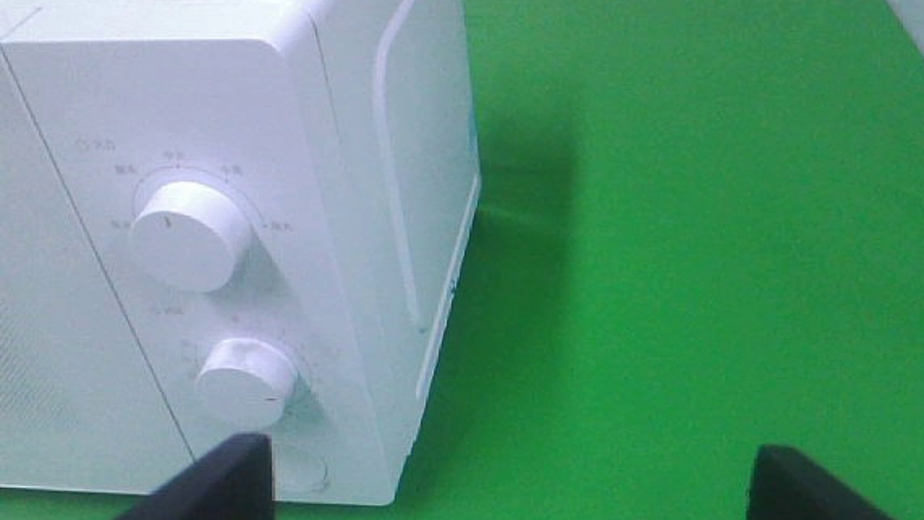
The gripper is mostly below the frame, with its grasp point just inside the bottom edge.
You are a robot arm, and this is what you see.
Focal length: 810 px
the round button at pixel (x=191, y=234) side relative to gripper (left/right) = left
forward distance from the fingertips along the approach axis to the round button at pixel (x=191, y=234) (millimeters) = 163
